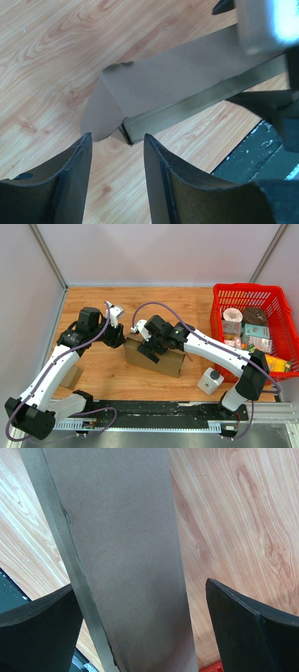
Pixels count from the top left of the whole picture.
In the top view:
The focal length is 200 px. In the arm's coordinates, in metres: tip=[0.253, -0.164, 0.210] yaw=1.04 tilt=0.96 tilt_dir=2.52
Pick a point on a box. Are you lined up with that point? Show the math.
Box: at (184, 74)
Where the gripper would land if it went straight down: (103, 131)
Gap right in the image ≈ 0.059 m
Gap up in the image ≈ 0.053 m
Image right, in the arm's axes = (cos(yaw), sin(yaw)) = (cos(1.04), sin(1.04)) = (0.506, 0.862)
Image up, in the arm's axes = (-sin(yaw), cos(yaw)) = (-0.862, 0.506)
Move = gap right × image right + gap up × image up = 0.059 × (0.506, 0.862) + 0.053 × (-0.862, 0.506) = (-0.016, 0.078) m
Target = tip + move = (0.253, -0.164) + (-0.016, 0.078) = (0.237, -0.086) m
Distance to move = √((-0.016)² + 0.078²) = 0.080 m
Lined up (within 0.02 m)? 0.080 ≥ 0.02, so no
